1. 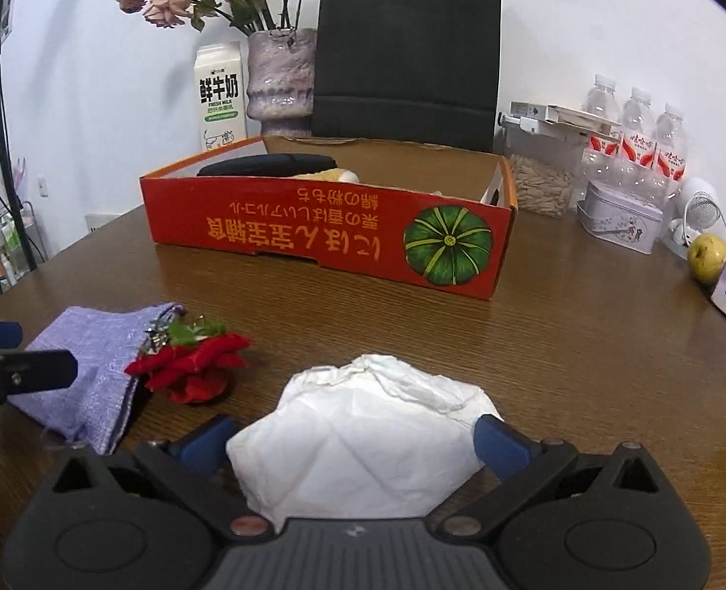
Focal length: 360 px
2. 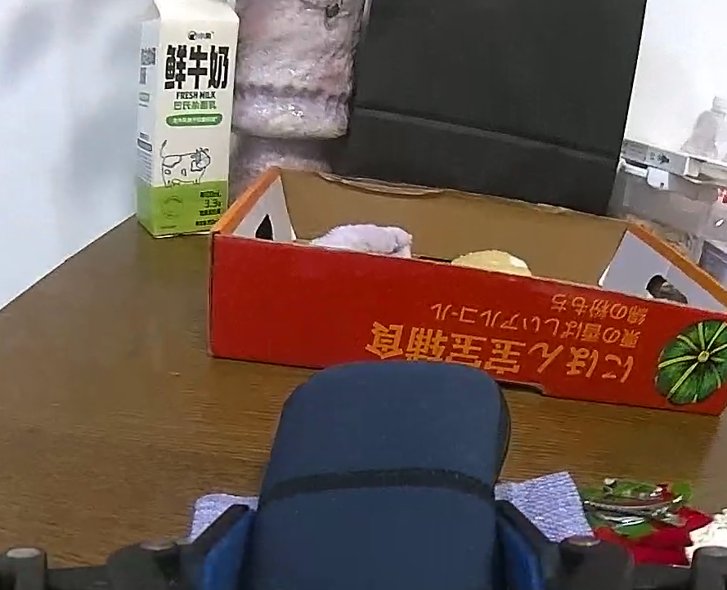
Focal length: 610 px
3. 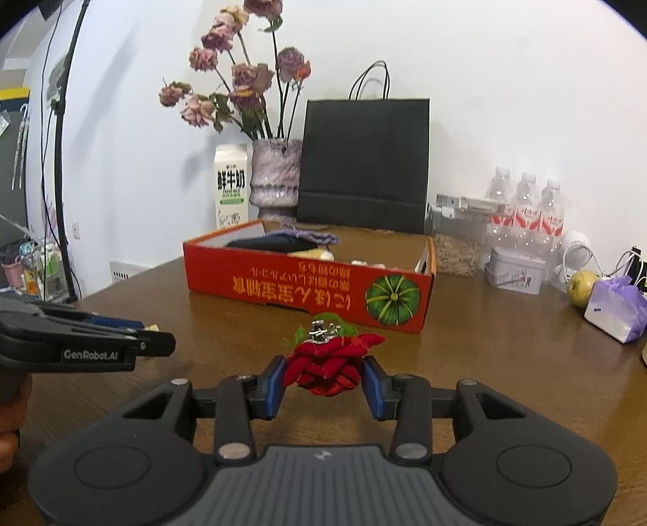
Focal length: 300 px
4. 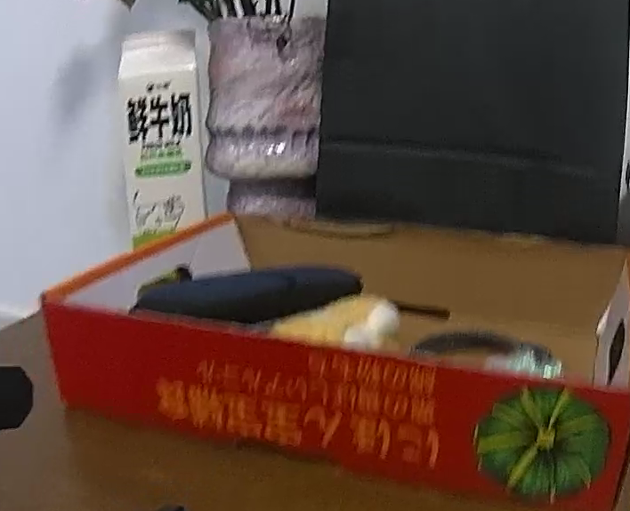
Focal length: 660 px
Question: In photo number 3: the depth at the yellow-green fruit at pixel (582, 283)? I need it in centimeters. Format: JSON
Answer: {"result_cm": 38.5}

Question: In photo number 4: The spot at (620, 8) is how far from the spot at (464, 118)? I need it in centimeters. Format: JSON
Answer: {"result_cm": 15.3}

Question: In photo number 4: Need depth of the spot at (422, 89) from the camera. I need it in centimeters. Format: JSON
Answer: {"result_cm": 52.3}

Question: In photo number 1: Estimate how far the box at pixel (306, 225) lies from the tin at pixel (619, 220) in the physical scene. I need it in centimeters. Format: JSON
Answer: {"result_cm": 38.4}

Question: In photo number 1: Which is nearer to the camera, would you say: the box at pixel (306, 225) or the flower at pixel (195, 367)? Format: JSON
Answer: {"result": "flower"}

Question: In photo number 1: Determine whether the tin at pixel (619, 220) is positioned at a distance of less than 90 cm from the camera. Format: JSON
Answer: {"result": true}

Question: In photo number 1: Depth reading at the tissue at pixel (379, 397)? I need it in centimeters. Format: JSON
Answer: {"result_cm": 12.7}

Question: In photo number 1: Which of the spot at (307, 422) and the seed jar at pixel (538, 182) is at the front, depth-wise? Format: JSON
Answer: {"result": "spot at (307, 422)"}

